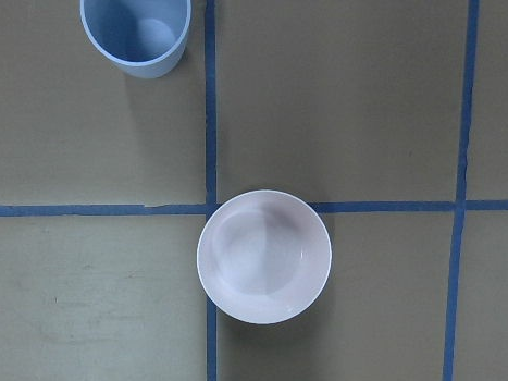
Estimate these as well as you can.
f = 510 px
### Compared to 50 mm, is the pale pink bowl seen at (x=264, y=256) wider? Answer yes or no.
yes

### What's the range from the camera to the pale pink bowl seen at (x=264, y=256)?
18.8 in

